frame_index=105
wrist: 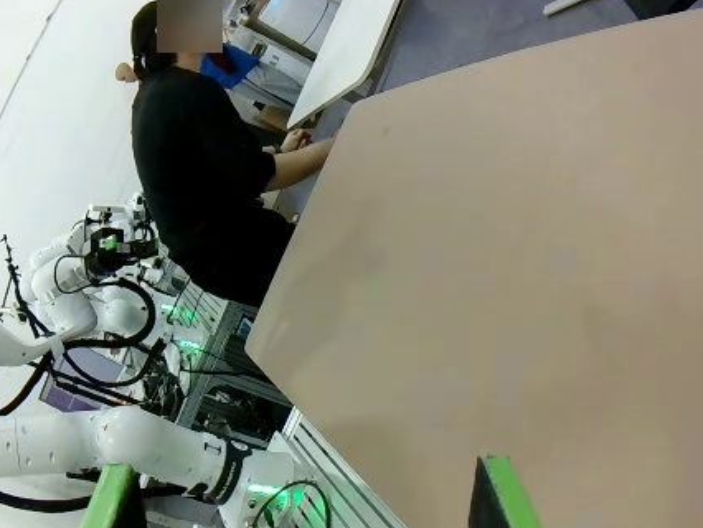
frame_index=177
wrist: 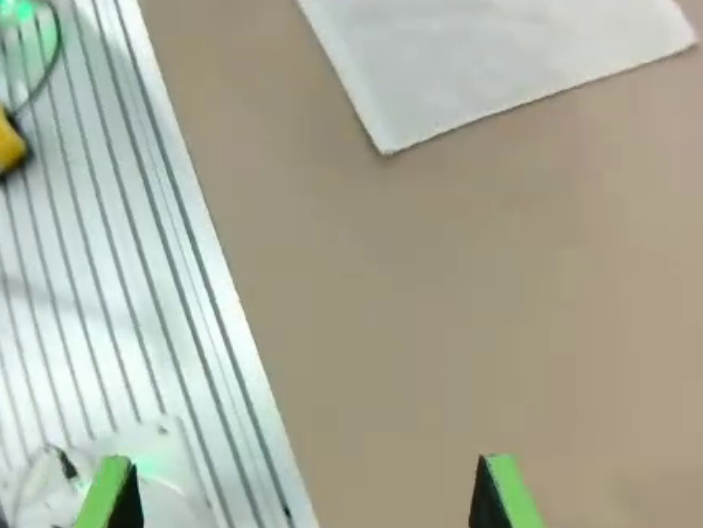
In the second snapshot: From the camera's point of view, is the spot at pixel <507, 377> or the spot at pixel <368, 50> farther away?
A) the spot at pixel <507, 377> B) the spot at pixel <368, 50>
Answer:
B
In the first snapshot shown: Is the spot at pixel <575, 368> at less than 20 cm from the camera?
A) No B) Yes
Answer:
A
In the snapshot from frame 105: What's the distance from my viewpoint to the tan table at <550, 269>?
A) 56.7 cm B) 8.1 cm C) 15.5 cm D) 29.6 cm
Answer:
A
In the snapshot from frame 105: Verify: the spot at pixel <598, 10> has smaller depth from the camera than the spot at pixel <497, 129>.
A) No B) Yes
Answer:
A
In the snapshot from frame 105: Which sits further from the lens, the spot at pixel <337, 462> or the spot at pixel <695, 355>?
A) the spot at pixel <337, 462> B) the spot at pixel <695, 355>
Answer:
A
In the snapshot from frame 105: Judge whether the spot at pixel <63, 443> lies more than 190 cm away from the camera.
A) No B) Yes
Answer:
A
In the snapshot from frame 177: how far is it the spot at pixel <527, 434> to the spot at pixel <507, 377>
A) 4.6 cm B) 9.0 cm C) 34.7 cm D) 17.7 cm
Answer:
A
